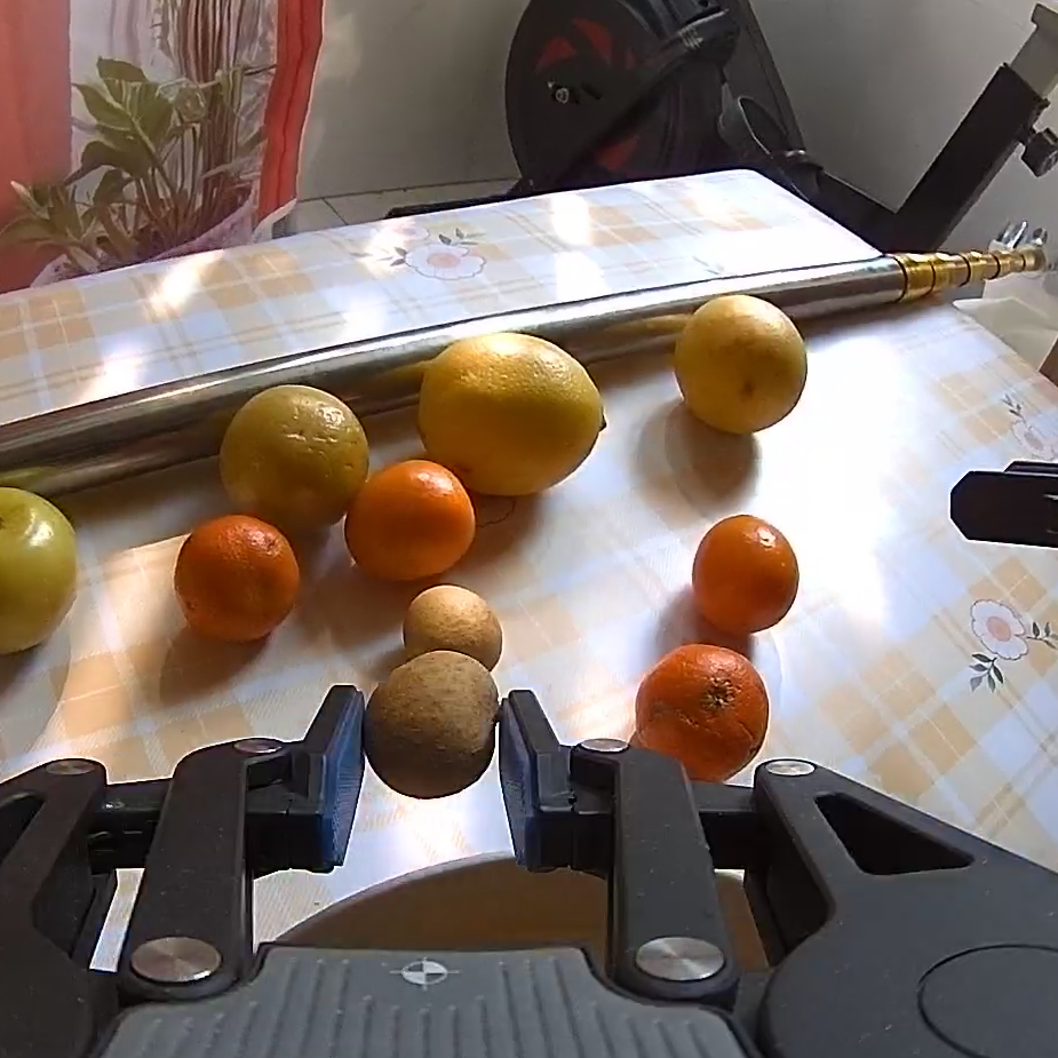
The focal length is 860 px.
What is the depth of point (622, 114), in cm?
112.4
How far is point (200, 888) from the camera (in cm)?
7.1
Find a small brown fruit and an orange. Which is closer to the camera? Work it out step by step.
Small brown fruit: pixel (432, 709), depth ≈ 14.1 cm
Orange: pixel (414, 512), depth ≈ 24.7 cm
Depths: 14.1 < 24.7
Answer: small brown fruit
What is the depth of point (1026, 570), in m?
0.307
